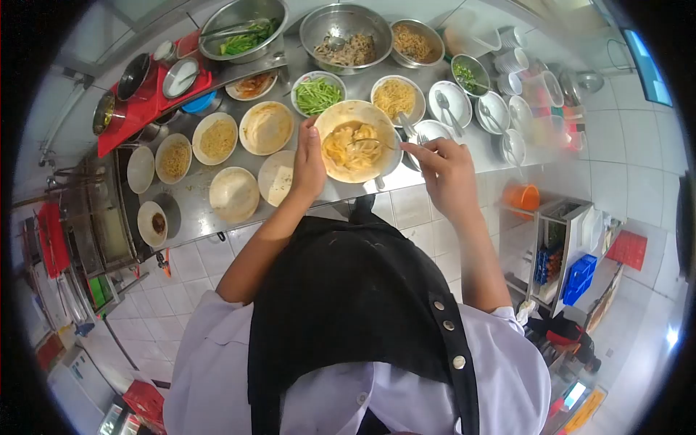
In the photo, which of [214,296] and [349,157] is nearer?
[214,296]

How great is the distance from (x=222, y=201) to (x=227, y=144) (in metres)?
0.16

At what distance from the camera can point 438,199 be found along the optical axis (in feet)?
1.13

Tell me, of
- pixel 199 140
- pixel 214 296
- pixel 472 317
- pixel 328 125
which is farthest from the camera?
pixel 199 140

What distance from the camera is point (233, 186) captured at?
0.57 metres

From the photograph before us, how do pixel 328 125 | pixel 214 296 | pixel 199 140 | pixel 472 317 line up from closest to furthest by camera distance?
1. pixel 472 317
2. pixel 214 296
3. pixel 328 125
4. pixel 199 140

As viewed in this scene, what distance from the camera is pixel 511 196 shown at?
66.28 inches

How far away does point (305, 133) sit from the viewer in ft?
1.19

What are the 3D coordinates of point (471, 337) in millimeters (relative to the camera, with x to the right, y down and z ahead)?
(138, 129, 209)

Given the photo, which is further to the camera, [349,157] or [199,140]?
[199,140]

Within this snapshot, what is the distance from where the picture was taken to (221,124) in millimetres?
515

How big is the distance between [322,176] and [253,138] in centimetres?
33.3

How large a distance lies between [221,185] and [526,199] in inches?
81.98

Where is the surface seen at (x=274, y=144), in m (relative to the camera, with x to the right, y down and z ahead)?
(-0.228, -0.237, 0.589)

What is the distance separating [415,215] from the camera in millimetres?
1592

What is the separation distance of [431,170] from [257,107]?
495 millimetres

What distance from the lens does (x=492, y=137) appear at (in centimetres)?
68.4

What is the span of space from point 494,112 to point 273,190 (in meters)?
0.84

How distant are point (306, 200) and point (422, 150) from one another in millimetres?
214

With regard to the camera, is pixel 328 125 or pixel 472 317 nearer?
pixel 472 317

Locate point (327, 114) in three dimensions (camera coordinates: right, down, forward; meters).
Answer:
(-0.046, -0.199, 0.361)

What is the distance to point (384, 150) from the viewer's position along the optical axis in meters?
0.42

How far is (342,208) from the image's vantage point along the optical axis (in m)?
1.48
